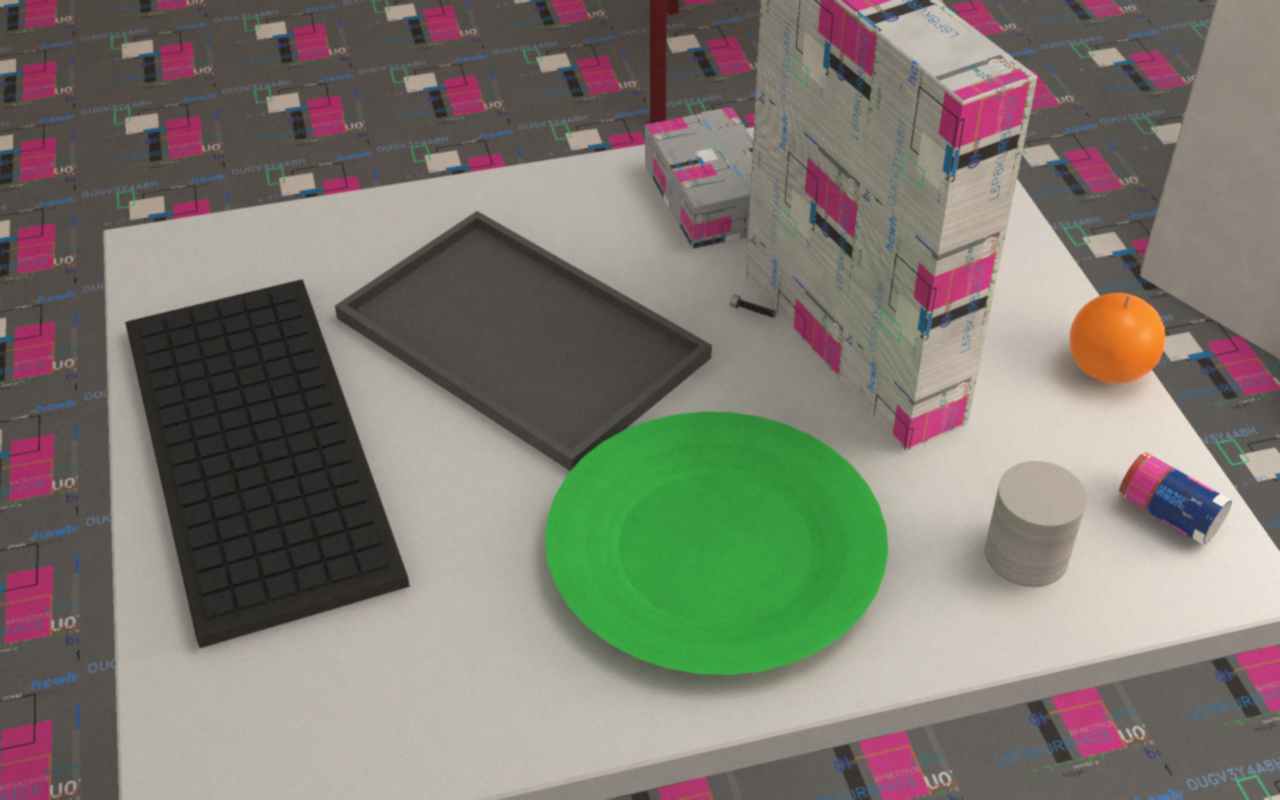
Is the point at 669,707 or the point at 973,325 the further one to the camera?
the point at 973,325

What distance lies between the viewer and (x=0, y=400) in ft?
7.372

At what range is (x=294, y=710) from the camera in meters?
0.920

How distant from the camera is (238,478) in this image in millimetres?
1026

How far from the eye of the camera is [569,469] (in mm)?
1051

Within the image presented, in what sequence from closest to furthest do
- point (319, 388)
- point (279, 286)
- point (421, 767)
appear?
point (421, 767) → point (319, 388) → point (279, 286)

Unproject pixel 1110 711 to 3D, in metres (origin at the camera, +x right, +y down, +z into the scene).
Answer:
(0.554, 0.367, 1.866)

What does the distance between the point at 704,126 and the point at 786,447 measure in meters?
0.327

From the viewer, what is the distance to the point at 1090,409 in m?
1.089

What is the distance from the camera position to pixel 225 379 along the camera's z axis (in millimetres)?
1091

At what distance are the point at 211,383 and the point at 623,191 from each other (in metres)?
0.366

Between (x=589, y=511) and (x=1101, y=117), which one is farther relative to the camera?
(x=1101, y=117)

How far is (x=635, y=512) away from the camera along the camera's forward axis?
1020 millimetres

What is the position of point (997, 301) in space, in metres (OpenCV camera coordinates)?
(0.264, -0.073, 1.169)

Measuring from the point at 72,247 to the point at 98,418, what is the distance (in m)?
0.399

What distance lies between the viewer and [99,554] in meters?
2.046

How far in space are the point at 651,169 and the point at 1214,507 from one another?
51.7cm
